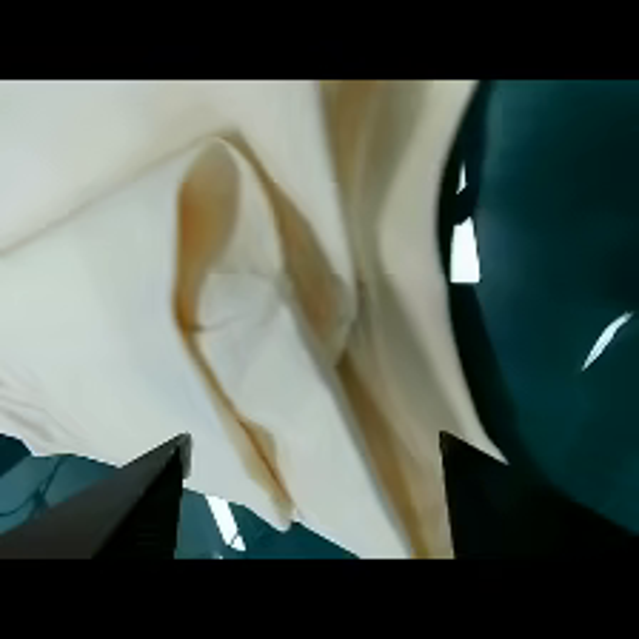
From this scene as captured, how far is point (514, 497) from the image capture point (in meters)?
0.128

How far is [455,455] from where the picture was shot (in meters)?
0.157

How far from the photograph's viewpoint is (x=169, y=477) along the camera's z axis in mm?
147

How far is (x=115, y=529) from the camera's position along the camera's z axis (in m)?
0.117

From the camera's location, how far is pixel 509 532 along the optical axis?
0.126 meters

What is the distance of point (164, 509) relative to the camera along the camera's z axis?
146 mm

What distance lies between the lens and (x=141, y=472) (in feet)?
0.466

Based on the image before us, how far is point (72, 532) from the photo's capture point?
0.366 feet

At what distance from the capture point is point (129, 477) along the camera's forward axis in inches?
5.44
